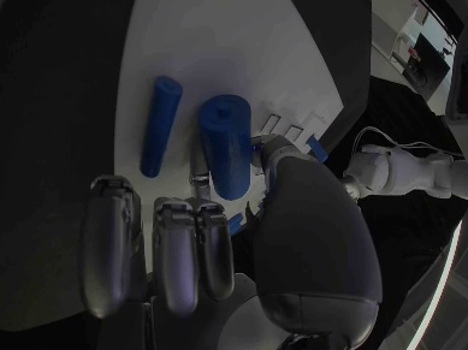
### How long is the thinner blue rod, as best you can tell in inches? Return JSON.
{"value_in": 2.0}

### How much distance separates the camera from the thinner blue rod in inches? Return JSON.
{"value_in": 3.1}

